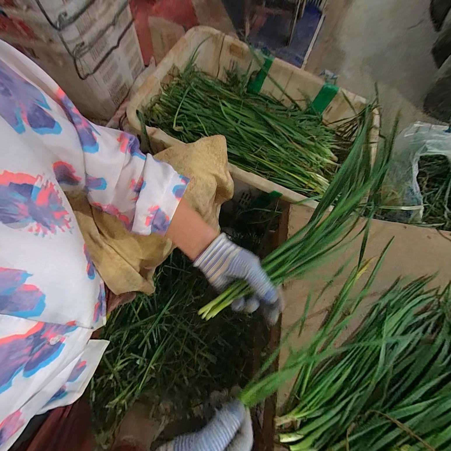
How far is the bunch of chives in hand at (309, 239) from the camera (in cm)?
30.2
